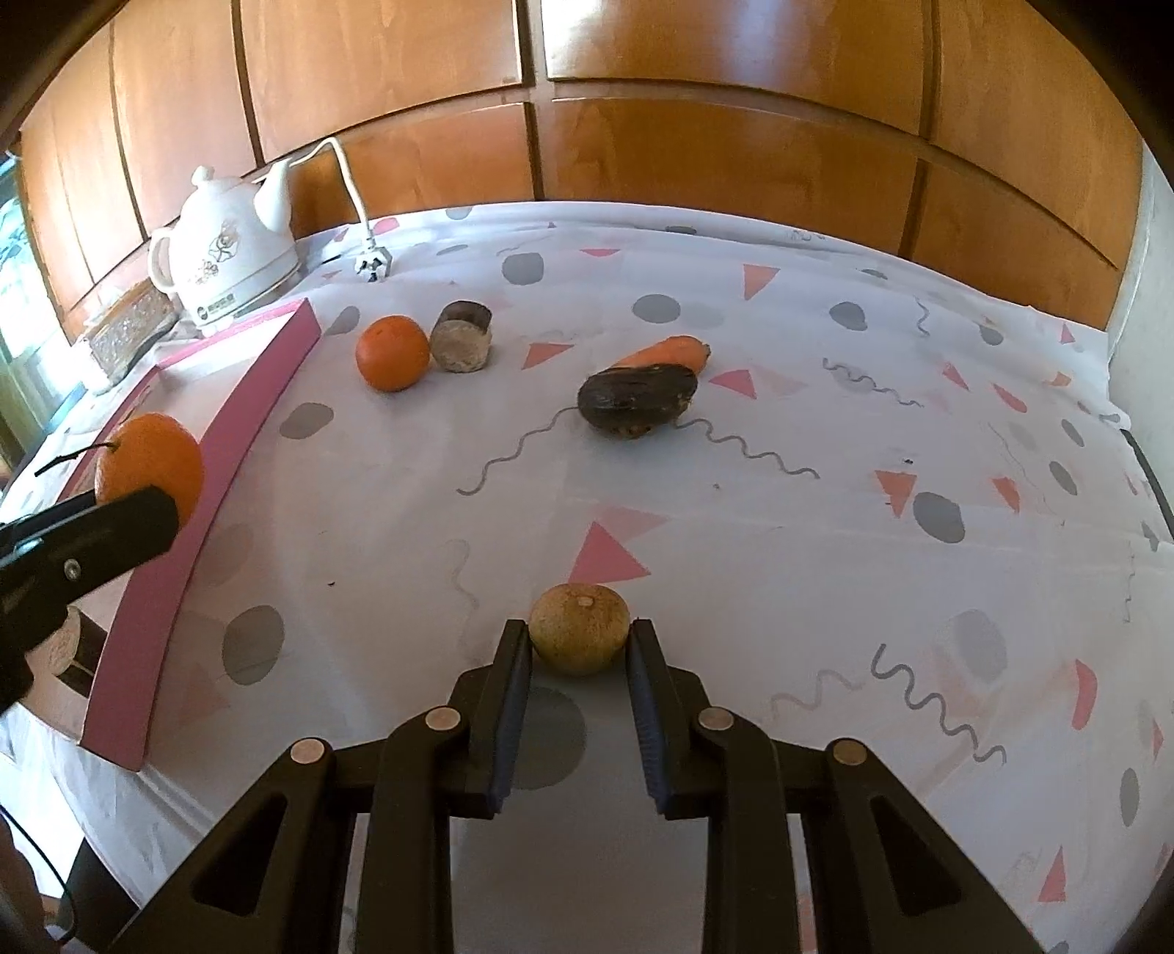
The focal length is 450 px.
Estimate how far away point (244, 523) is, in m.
0.158
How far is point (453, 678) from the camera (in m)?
0.120
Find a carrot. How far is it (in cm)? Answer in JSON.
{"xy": [682, 349], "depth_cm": 20.8}
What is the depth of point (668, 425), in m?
0.190
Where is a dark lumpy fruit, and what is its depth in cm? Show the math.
Position in the image: (625, 402)
Edge pixels: (577, 406), (691, 396)
Size in pixels = sqrt((691 - 577)**2 + (406 - 396)**2) = 114 px
Actual size ~ 4.5 cm
Depth = focal length * actual size / size in pixels = 450 * 4.5 / 114 = 17.8 cm
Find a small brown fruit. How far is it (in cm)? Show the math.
Position in the image: (580, 624)
Edge pixels: (529, 626), (628, 633)
Size in pixels = sqrt((628 - 529)**2 + (633 - 626)**2) = 99 px
Actual size ~ 2.6 cm
Depth = focal length * actual size / size in pixels = 450 * 2.6 / 99 = 11.8 cm
